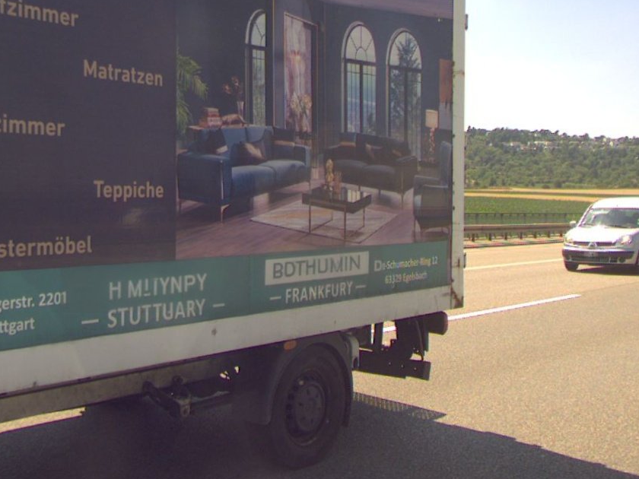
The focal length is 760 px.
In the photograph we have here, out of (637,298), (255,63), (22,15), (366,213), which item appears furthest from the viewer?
(637,298)

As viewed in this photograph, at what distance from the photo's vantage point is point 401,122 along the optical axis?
4874 millimetres

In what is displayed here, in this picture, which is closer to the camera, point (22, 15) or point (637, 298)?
point (22, 15)

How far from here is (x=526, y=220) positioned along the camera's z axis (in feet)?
105

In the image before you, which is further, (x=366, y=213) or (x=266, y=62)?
(x=366, y=213)

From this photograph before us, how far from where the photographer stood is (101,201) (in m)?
3.09

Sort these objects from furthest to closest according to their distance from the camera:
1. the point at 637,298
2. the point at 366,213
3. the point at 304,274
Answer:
the point at 637,298 → the point at 366,213 → the point at 304,274

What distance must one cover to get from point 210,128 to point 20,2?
3.63ft

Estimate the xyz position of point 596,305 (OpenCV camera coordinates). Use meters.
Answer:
(3.98, 0.91, 12.33)

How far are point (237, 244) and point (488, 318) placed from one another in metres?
7.29

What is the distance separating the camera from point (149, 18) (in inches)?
128

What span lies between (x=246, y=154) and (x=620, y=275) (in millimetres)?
15358

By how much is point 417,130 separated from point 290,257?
1.44 meters

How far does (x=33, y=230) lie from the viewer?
9.28 feet

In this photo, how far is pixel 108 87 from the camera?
309 centimetres

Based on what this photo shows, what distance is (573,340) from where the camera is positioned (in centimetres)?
915

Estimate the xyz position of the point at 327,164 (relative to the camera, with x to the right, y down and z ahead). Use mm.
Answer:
(38, -403, 4317)

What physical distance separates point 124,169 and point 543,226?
31637mm

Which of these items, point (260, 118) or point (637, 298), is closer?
point (260, 118)

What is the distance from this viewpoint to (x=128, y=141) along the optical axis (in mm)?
3193

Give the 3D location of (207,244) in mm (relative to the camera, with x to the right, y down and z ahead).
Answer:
(-531, 24, 3579)

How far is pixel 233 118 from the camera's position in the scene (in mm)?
3686

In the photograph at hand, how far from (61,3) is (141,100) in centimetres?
54
